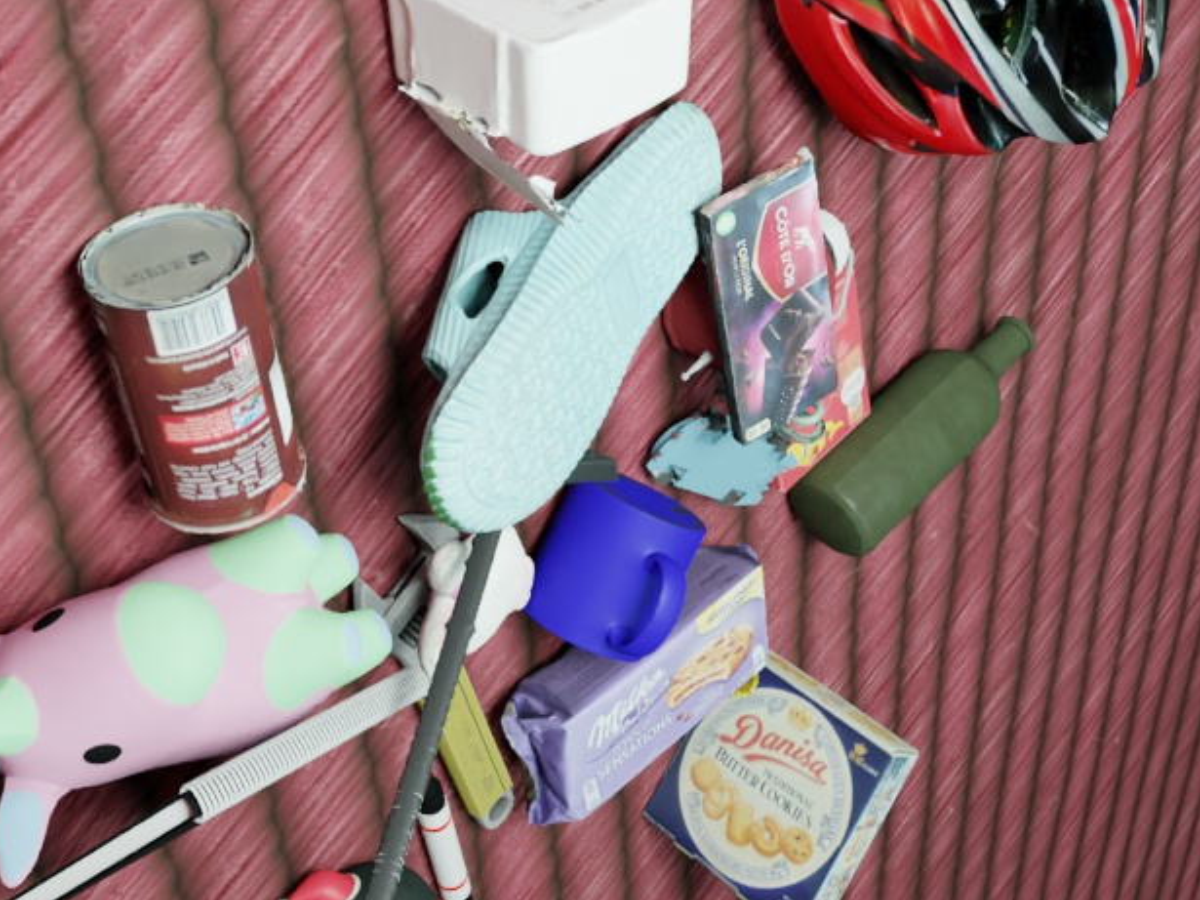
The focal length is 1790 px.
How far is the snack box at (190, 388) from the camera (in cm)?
73.5
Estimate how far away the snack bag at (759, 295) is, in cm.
96.6
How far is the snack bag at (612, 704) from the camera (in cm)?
110.6
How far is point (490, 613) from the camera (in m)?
0.92
